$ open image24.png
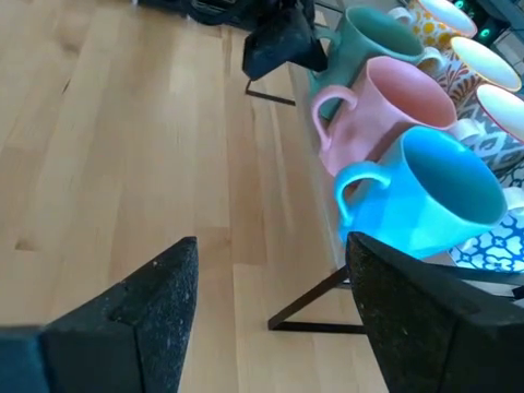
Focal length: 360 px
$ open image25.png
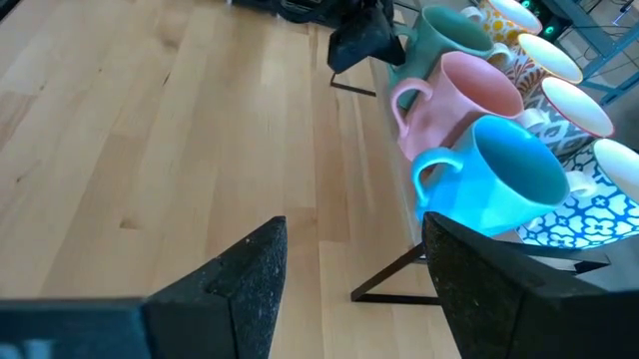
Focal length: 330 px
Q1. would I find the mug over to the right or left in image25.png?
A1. right

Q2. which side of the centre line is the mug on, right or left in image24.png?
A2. right

